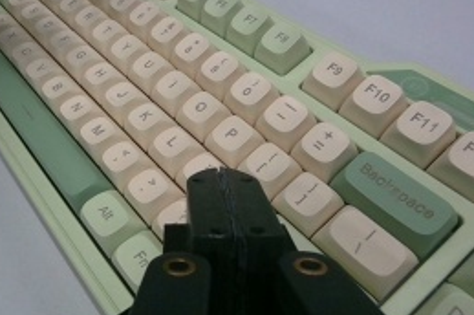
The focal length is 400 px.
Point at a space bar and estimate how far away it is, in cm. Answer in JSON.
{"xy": [72, 171], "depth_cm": 16.1}
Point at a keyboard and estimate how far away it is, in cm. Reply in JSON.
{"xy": [138, 79], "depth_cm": 18.4}
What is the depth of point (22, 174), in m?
0.173
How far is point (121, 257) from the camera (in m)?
0.137
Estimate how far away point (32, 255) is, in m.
0.175
